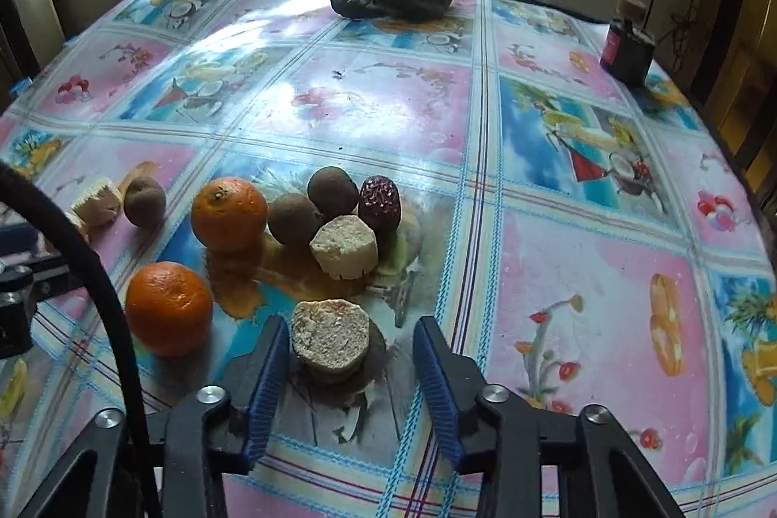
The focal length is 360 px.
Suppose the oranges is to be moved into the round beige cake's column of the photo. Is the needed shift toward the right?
yes

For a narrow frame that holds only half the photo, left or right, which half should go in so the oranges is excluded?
right

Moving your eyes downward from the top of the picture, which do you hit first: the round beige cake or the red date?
the red date

